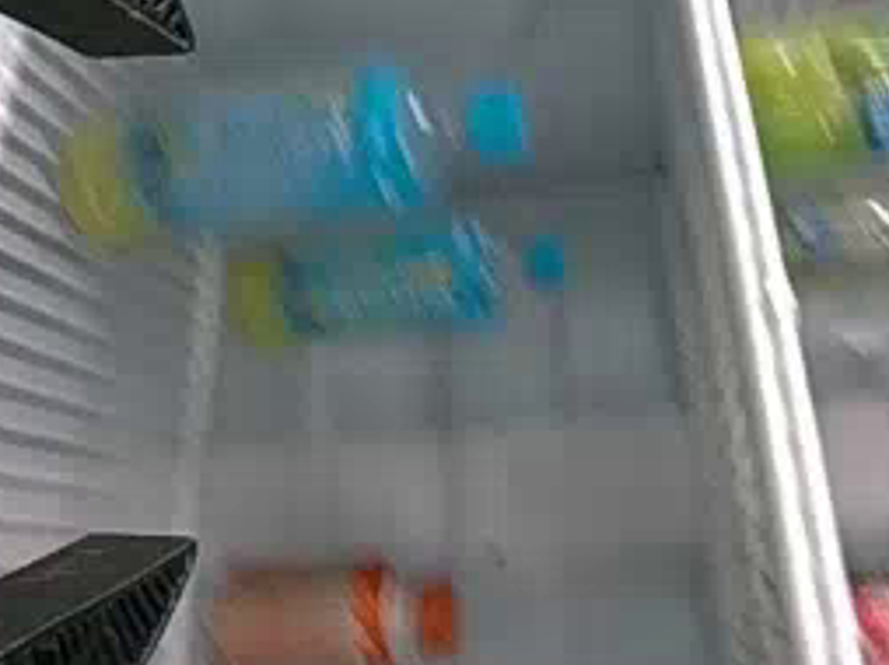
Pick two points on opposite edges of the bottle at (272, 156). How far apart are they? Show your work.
True size ≈ 20.7 cm
Edges: (60, 190), (526, 117)
Apparent size = √((526 - 60)² + (190 - 117)²) = 472 px
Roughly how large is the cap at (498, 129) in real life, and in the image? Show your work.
True size ≈ 3.2 cm
Edges: (498, 85), (498, 162)
Apparent size = 162 - 85 = 77 px
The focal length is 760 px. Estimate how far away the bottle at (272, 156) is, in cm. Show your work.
Depth = focal length × true size / apparent size = 760 × 20.7 / 472 = 33.3 cm
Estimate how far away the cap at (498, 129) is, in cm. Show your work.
Depth = focal length × true size / apparent size = 760 × 3.2 / 77 = 31.6 cm
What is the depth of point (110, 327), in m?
0.371
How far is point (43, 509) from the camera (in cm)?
32.0
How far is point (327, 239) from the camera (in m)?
0.447
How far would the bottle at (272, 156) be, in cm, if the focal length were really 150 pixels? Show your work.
Depth = focal length × true size / apparent size = 150 × 20.7 / 472 = 6.6 cm
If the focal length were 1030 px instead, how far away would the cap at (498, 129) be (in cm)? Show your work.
Depth = focal length × true size / apparent size = 1030 × 3.2 / 77 = 42.8 cm
